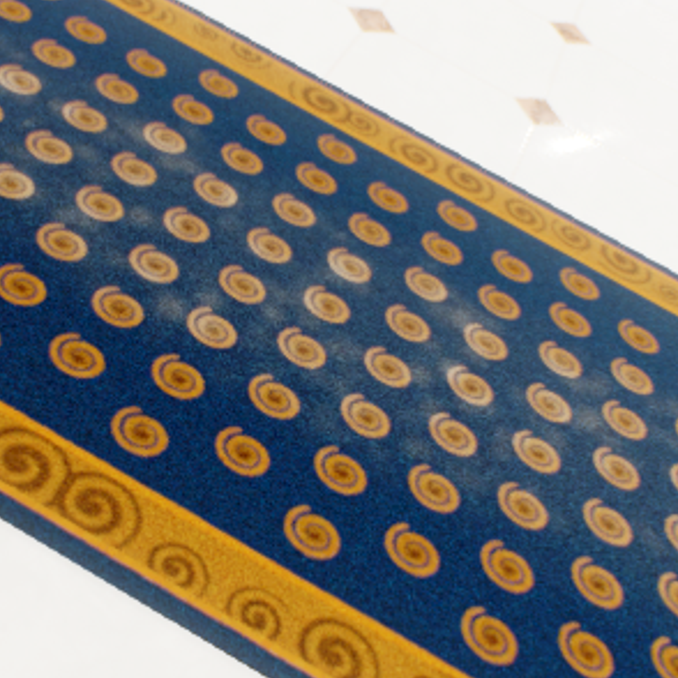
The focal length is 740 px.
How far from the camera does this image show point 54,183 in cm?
193

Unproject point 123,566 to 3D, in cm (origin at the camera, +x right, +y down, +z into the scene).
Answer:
(-44, 46, 141)

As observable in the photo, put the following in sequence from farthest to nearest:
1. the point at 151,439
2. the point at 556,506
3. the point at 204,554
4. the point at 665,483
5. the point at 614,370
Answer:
the point at 614,370 > the point at 665,483 > the point at 556,506 > the point at 151,439 > the point at 204,554

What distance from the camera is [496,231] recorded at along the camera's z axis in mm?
2514

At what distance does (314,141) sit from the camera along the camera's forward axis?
245cm

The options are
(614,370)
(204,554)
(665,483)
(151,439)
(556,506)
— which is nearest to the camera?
(204,554)

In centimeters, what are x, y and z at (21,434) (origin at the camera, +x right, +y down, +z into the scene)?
(-68, 21, 149)

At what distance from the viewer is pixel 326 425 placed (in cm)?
181

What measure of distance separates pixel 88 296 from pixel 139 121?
0.70m

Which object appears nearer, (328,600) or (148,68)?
(328,600)

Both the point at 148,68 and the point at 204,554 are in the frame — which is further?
the point at 148,68

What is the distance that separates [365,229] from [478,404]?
0.64 m

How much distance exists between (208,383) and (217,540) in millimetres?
394

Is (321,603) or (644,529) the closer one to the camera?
(321,603)

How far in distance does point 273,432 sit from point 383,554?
375mm

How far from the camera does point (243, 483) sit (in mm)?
1627

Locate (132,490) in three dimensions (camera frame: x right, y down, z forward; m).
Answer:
(-0.45, 0.33, 1.52)

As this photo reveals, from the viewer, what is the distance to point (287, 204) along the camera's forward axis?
7.30 ft

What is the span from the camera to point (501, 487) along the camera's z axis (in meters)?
1.90

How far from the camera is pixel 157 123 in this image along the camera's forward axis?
2.23 metres

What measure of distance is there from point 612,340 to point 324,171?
103cm

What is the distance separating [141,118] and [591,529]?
1701 millimetres

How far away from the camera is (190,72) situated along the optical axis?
7.97ft
